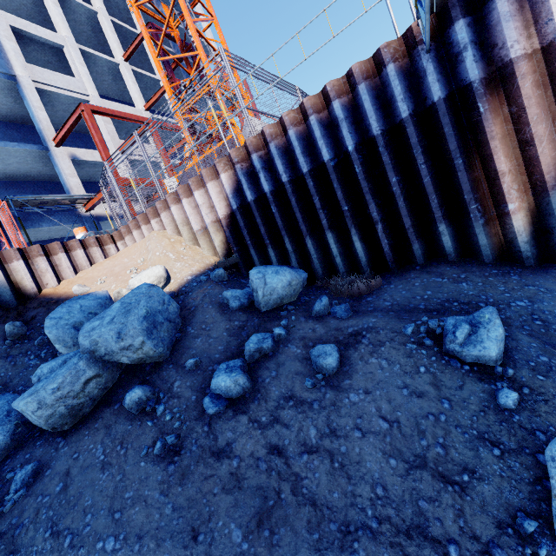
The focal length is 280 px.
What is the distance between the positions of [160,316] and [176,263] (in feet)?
8.90

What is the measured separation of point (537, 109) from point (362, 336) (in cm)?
417

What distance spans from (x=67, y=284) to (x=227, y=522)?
25.8ft

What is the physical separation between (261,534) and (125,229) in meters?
9.06

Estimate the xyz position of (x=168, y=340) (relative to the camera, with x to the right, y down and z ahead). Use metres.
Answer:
(-1.83, 1.05, 4.63)

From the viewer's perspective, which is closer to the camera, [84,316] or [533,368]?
[533,368]

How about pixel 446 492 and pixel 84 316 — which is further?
pixel 84 316

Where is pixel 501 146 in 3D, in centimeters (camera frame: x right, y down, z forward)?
(348, -205, 432)

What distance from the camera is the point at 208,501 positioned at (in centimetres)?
277

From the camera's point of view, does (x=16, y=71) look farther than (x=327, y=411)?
Yes

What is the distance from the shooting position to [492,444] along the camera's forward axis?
8.14 ft

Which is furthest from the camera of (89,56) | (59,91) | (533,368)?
(89,56)

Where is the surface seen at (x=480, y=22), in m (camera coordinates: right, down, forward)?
(3.02, -3.81, 4.14)

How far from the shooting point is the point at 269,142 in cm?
599

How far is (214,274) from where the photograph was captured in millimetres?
6273

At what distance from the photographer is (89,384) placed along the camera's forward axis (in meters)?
3.99

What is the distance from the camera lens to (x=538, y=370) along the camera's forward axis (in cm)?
286

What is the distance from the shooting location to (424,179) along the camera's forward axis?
192 inches

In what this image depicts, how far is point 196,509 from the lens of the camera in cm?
273

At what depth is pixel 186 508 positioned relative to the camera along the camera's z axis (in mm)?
2740

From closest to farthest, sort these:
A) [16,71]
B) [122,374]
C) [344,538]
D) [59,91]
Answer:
[344,538], [122,374], [16,71], [59,91]

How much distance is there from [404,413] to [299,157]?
4943 millimetres

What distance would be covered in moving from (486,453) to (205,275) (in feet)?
18.5
